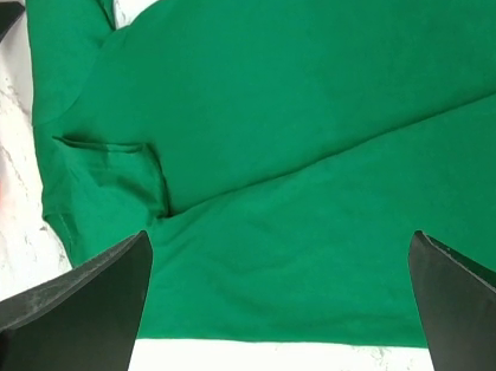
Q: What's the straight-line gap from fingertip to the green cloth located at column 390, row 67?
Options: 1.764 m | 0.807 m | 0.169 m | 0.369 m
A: 0.169 m
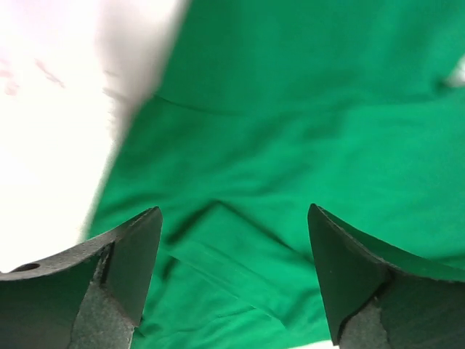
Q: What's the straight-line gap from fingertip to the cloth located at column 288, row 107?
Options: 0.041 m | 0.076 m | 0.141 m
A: 0.076 m
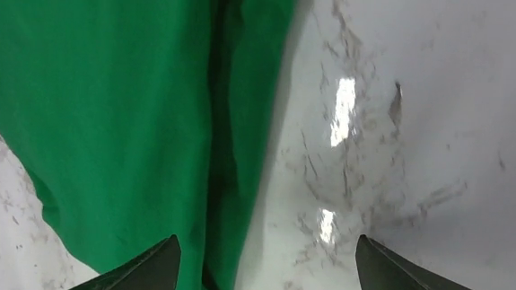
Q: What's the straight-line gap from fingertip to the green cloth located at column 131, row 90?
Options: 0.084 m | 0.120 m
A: 0.084 m
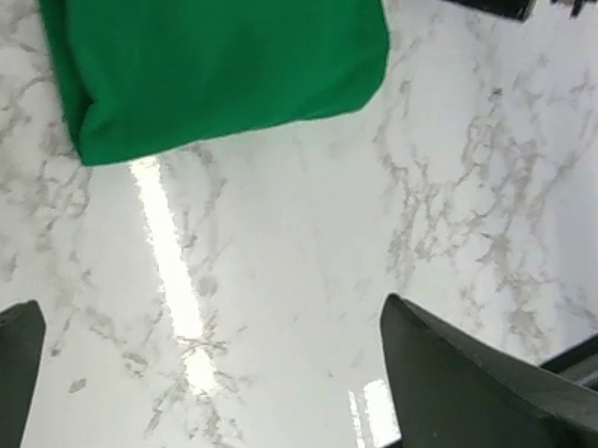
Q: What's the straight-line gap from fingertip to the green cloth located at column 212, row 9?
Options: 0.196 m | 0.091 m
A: 0.196 m
